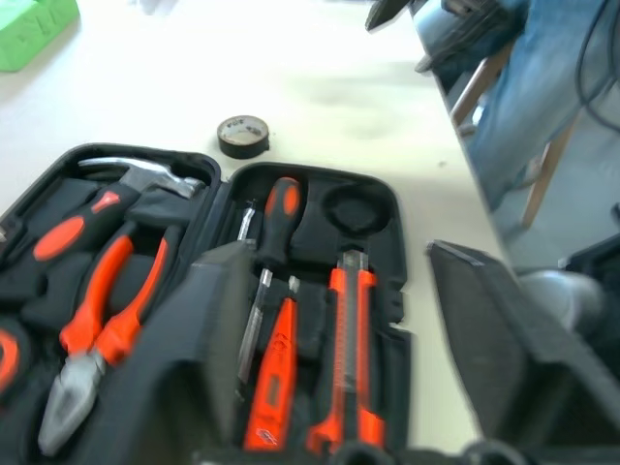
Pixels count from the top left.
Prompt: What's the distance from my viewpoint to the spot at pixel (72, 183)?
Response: 11.4 in.

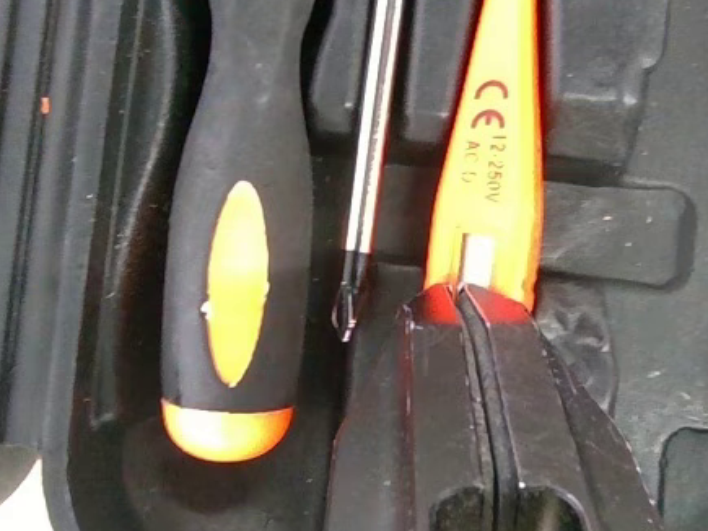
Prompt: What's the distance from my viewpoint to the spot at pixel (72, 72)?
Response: 3.8 in.

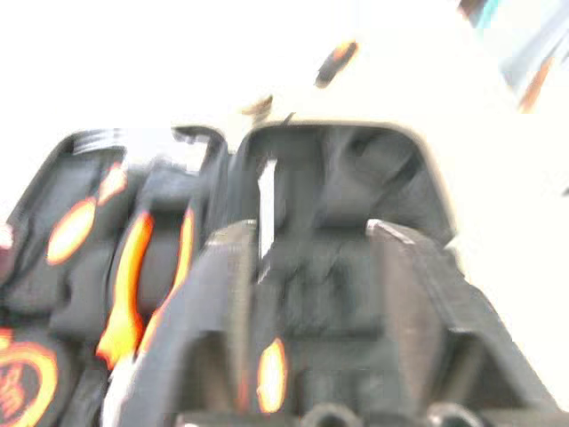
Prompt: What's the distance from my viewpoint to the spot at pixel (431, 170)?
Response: 9.4 in.

